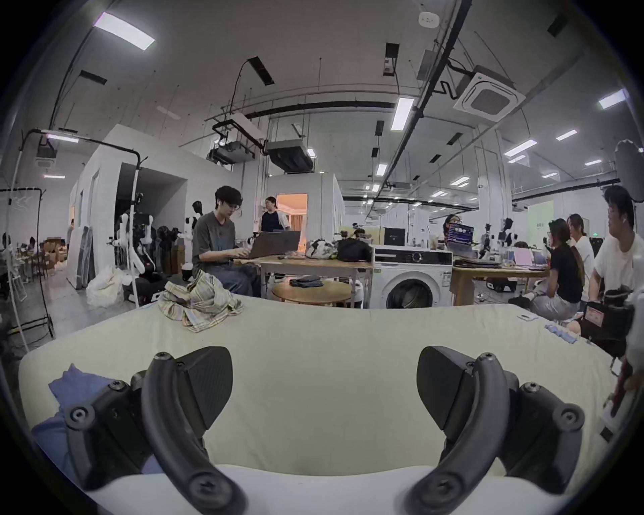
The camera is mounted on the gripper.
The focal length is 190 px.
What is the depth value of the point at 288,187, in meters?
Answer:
6.136 meters.
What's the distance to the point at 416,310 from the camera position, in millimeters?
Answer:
839 millimeters.
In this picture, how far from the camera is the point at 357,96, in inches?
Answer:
144.6 inches.
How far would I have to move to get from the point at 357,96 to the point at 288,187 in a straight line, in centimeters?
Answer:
365.0 centimeters.
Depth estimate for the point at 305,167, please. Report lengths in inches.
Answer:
223.7 inches.
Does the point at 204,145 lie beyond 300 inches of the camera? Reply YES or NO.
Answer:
NO.
